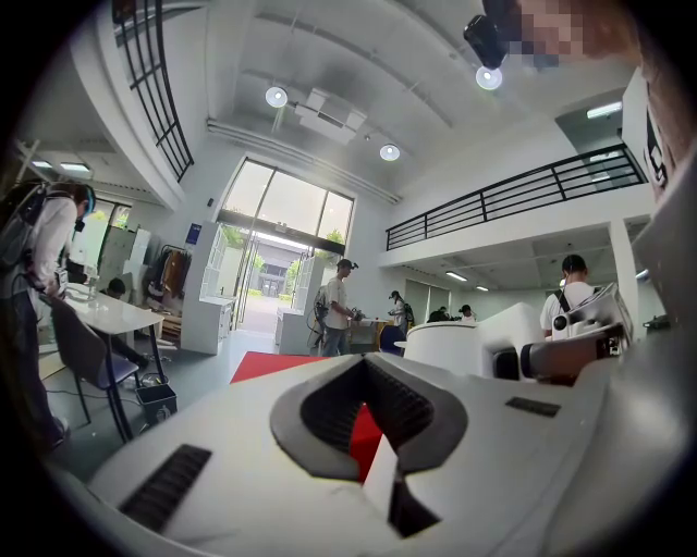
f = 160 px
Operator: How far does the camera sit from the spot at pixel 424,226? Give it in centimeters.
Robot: It's 413 centimeters away.
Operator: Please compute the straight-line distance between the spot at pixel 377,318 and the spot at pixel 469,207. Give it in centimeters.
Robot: Estimated: 388 centimeters.
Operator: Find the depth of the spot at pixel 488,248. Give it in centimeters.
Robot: Estimated at 282 centimeters.
